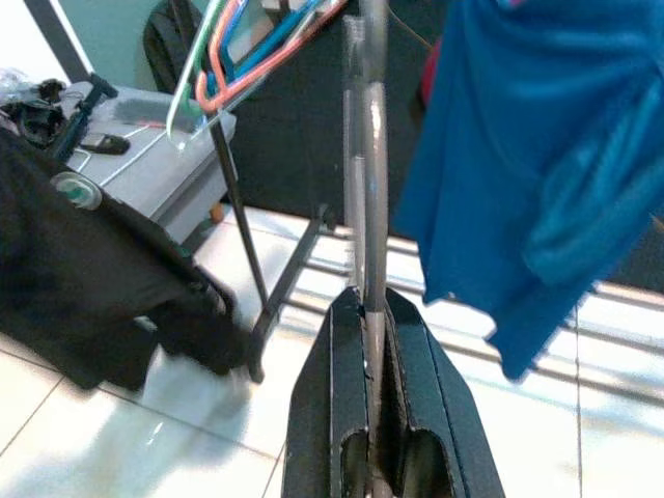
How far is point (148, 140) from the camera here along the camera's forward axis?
971mm

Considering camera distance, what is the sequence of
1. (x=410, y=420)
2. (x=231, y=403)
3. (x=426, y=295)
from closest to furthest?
(x=410, y=420) < (x=426, y=295) < (x=231, y=403)

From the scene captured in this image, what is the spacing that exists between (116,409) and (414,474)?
1.031 meters

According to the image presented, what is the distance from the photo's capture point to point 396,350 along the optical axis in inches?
3.09

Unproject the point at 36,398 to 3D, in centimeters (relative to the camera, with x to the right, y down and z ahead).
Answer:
(-65.2, 33.7, 90.8)

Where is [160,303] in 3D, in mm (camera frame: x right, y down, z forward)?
(-187, 63, 448)

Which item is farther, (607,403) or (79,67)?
(79,67)

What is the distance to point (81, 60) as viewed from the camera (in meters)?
1.218

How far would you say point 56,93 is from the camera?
3.318ft

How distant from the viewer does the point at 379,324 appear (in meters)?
0.083

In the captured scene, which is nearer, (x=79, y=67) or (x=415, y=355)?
(x=415, y=355)

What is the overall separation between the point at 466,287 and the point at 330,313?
524 mm

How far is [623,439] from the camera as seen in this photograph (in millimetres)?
839

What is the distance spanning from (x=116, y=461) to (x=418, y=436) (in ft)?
3.280

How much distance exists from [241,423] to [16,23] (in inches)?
44.62

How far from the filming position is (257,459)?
84.7 centimetres

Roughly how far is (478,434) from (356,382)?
0.069ft

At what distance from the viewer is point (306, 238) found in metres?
1.135

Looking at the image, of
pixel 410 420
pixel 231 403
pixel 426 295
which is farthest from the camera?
pixel 231 403

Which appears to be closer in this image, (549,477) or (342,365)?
(342,365)

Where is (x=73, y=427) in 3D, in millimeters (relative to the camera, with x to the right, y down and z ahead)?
(-551, 386, 875)

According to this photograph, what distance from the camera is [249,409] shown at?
920 mm

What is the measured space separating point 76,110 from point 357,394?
1.185 metres
